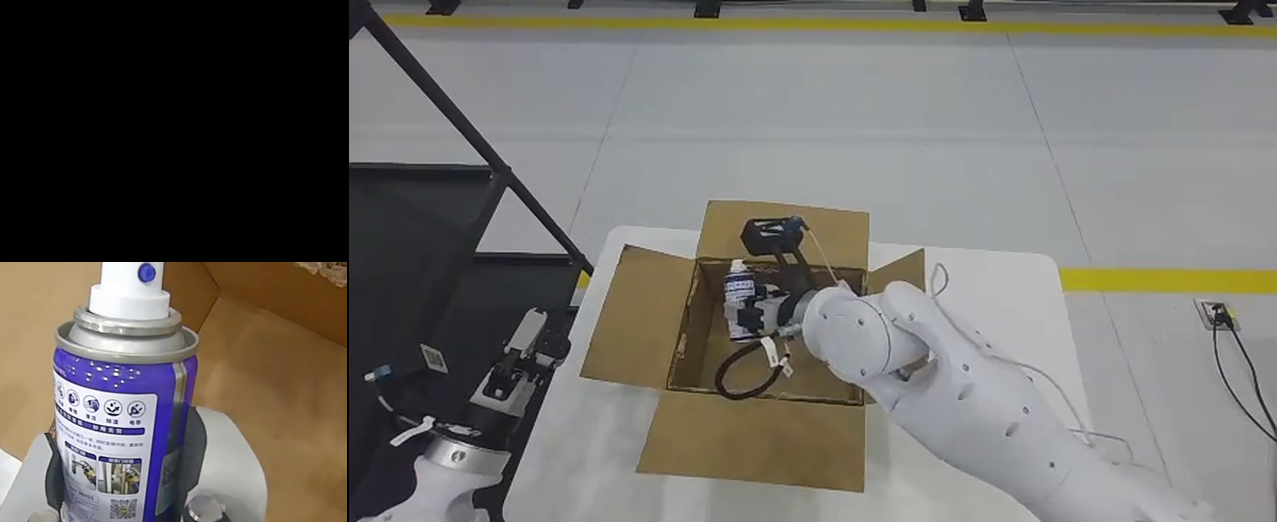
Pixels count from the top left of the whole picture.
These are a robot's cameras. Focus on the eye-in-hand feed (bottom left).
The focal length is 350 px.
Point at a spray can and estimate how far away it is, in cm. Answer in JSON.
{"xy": [123, 399], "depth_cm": 9.1}
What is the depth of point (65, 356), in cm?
9.3
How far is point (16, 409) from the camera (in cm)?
28.9
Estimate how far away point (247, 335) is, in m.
0.355
